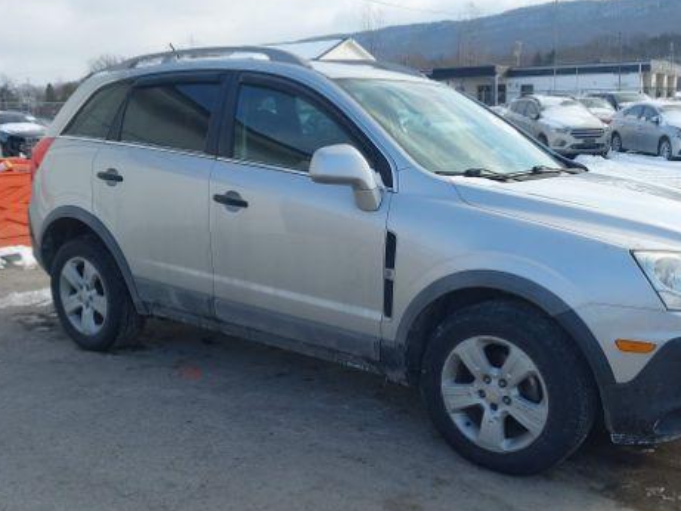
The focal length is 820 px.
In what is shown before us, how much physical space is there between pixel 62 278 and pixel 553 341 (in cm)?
360

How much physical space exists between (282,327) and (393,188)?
1.03 m

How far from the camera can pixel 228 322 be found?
4.74 meters

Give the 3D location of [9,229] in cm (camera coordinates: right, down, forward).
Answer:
(-358, -27, 910)

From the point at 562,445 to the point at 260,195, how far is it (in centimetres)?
203

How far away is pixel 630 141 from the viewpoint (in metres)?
21.1

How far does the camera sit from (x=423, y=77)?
5.21 meters

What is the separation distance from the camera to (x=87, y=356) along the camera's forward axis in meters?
5.55

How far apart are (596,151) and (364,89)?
17.5 m

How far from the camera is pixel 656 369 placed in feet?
10.7

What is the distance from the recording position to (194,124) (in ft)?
16.1

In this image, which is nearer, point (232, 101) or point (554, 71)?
point (232, 101)

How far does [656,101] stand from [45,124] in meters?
17.8

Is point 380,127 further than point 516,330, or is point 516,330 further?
point 380,127

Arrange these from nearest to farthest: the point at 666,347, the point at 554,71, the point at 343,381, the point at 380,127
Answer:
the point at 666,347 < the point at 380,127 < the point at 343,381 < the point at 554,71

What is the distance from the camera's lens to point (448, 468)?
3780 mm

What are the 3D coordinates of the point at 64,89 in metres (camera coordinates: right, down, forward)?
(-13.98, -8.41, 42.74)

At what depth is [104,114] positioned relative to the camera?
5.51 metres

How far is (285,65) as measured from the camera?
459 centimetres

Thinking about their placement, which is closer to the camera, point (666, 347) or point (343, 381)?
point (666, 347)

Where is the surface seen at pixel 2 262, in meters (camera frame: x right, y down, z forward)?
(-3.45, 0.07, 8.57)

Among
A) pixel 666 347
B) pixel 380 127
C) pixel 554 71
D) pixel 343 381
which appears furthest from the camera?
pixel 554 71

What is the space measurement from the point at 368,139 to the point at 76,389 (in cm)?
234
